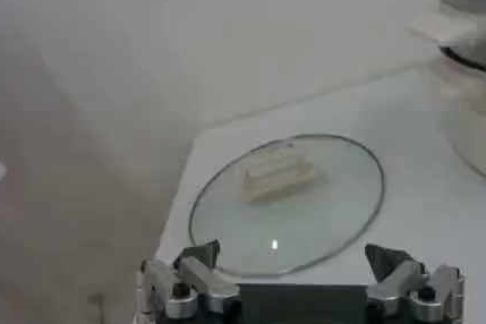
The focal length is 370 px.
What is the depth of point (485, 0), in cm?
31.7
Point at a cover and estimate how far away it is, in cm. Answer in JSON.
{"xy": [289, 203], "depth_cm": 51.7}
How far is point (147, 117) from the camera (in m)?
0.804
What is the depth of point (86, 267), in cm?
109.5
